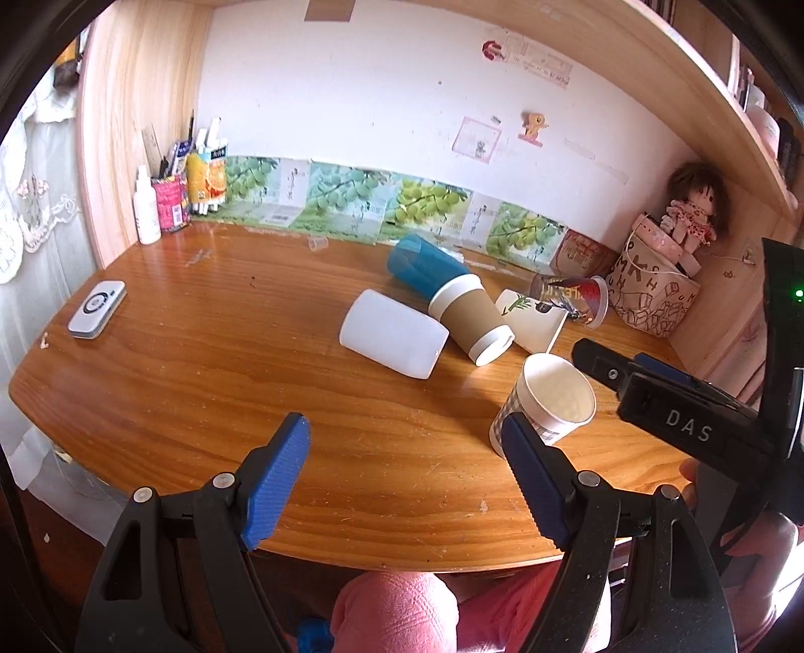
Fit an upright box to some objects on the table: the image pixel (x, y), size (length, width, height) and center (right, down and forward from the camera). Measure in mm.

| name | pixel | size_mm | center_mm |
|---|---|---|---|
| white plastic cup | [405, 340] | [89, 44, 56] | [-10, 17, 287] |

